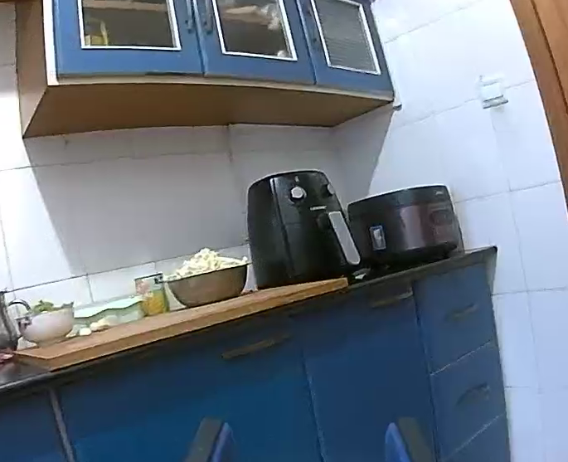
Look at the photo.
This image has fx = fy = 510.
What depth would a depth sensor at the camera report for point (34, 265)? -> 112 cm
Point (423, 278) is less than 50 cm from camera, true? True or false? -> false
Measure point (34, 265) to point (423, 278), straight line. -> 95 cm
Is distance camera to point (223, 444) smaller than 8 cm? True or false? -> false
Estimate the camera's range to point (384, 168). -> 171 cm
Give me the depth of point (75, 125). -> 120 cm
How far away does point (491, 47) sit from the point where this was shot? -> 136 cm
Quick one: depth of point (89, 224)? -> 123 cm
